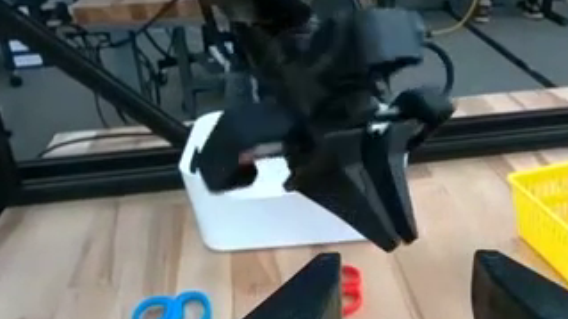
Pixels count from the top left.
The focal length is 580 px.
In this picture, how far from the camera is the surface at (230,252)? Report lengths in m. 0.525m
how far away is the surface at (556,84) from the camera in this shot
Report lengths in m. 3.056m
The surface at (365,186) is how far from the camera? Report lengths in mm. 349mm
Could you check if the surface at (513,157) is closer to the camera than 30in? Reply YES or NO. YES
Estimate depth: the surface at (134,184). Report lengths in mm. 635mm
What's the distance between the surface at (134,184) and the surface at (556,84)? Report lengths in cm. 296.9cm
